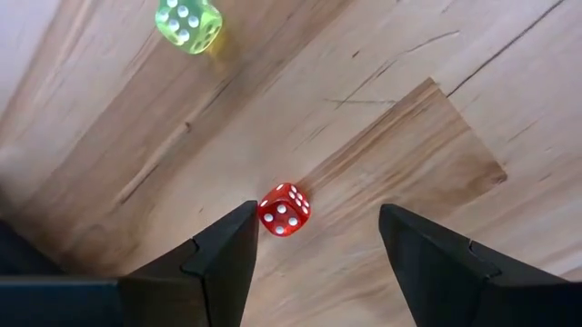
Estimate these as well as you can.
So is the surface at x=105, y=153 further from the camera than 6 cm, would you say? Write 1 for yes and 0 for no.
1
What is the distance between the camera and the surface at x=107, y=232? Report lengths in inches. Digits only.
5.3
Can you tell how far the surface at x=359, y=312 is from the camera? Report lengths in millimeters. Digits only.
127
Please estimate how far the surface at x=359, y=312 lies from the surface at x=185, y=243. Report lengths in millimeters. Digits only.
90
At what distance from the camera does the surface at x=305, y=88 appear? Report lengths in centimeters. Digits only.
9.6
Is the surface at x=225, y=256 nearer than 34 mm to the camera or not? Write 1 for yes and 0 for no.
0
